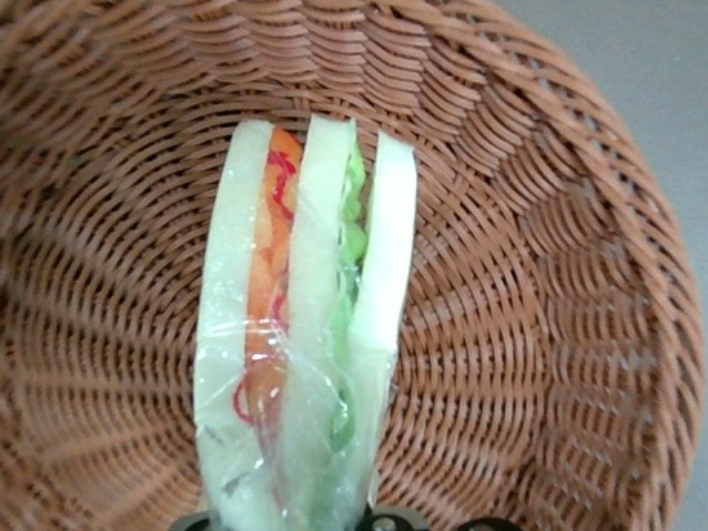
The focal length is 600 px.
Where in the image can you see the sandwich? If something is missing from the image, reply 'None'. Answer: <303, 321>
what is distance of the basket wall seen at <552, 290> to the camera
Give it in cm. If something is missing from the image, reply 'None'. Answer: 22.3
